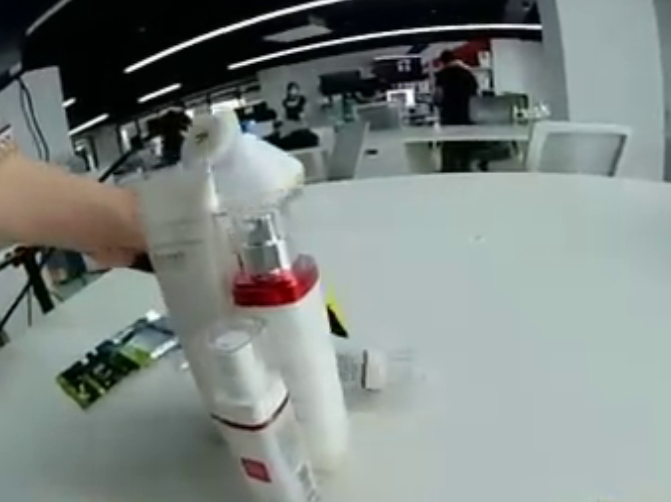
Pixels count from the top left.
Question: Am I right that the red collar at column 278, row 284 is closer to the camera than pixel column 245, row 163, or not?
Answer: Yes.

Question: Checking: how far is pixel column 274, row 453 from my camera right now? (in millimetres) Roughly is fine.
Answer: 174 mm.

Question: Quick check: how far is the red collar at column 278, row 284 from pixel column 634, row 387? (in millimetres) Roughly is fine.
Answer: 269 mm.

Question: Which is the closer of the two, pixel column 634, row 387 or pixel column 396, row 114?
Answer: Pixel column 634, row 387.

Question: Would you say pixel column 213, row 34 or pixel column 56, row 217 is farther from the camera?
Answer: Pixel column 213, row 34.

Question: What's the depth of pixel column 515, row 6 in this frame? (in millimetres) Roughly is fine.
Answer: 4940 mm.

